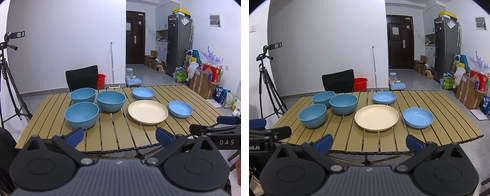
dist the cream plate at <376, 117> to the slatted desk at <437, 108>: 35.6 cm
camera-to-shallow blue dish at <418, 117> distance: 48.9 cm
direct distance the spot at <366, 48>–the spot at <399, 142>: 170.1 cm
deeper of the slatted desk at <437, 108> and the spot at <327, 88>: the spot at <327, 88>
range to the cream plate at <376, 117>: 51.4 cm
